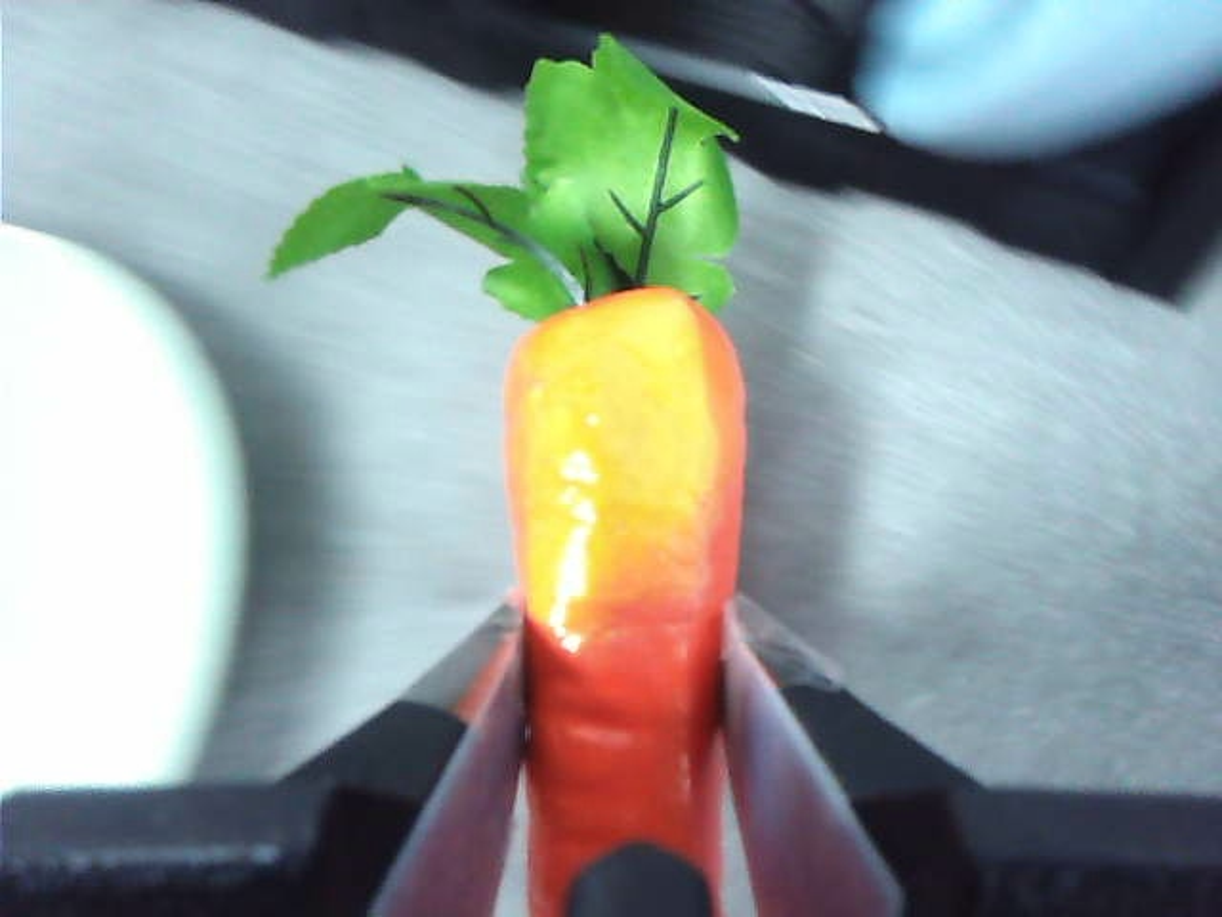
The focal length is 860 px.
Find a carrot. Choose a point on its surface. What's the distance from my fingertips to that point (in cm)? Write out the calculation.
Where the fingertips would meet: pixel (625, 621), depth ≈ 13.4 cm
Carrot: pixel (625, 440), depth ≈ 11.8 cm
Ahead = object depth − fingertip depth = 11.8 − 13.4 = -1.6 cm
Right of the fingertips ≈ 0.0 cm
Down from the fingertips ≈ -2.8 cm
Total distance = √(ahead² + right² + down²) = √((-1.6)² + 0.0² + (-2.8)²) = 3.2 cm
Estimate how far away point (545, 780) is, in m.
0.12
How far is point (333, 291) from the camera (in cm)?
21.6
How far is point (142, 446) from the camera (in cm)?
20.6
